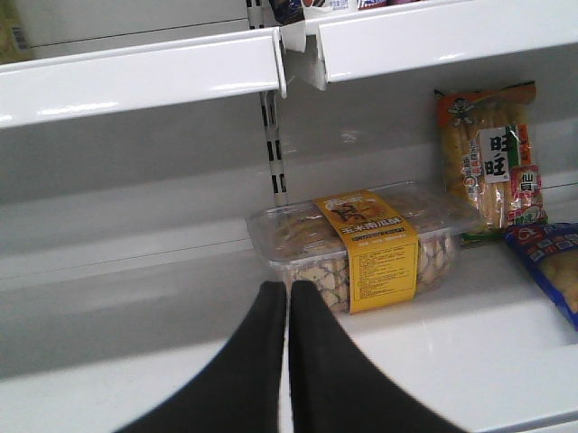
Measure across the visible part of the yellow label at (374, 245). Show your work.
Physical size ≈ 7.3 cm
Opposite edges: (348, 254), (417, 232)
Apparent size = √((417 - 348)² + (254 - 232)²) = 72 px
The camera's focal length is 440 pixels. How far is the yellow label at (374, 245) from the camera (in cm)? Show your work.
Depth = focal length × physical size / apparent size = 440 × 7.3 / 72 = 44.6 cm
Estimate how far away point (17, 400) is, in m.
0.43
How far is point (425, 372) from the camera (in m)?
0.39
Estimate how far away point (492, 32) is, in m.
0.23
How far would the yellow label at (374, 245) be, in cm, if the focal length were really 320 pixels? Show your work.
Depth = focal length × physical size / apparent size = 320 × 7.3 / 72 = 32.4 cm
